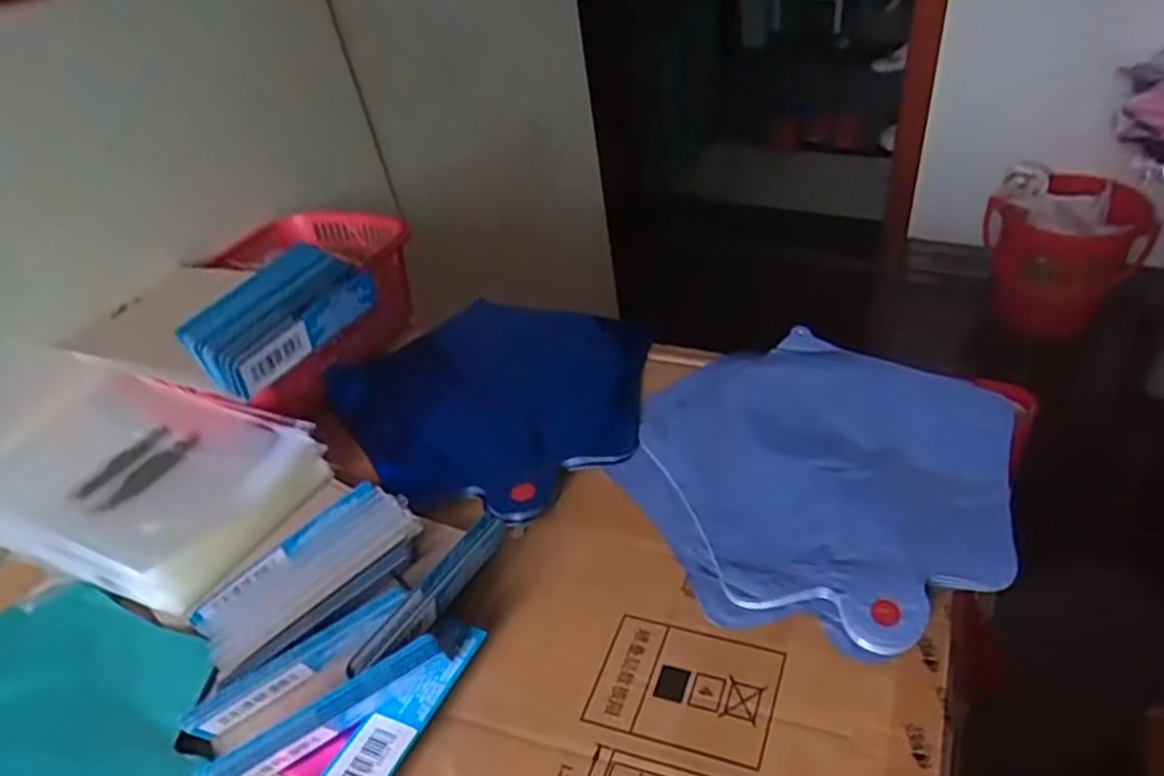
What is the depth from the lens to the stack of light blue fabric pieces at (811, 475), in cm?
47.1
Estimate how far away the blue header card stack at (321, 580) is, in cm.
42.4
